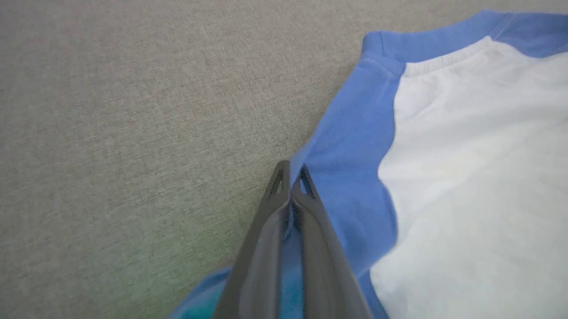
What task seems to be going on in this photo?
Handling or folding a garment

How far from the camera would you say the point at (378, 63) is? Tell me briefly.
14.2 cm, roughly.

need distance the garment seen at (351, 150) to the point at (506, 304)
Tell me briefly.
11.2 cm or so.

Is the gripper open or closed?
Closed, or nearly so

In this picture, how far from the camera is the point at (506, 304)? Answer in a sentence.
The depth is 10.2 cm.

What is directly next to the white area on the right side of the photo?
Blue fabric is next to the white area.

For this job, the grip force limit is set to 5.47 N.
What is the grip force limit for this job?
The grip force limit is 5.47 N.

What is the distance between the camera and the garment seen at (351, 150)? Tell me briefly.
Approximately 12.1 cm.

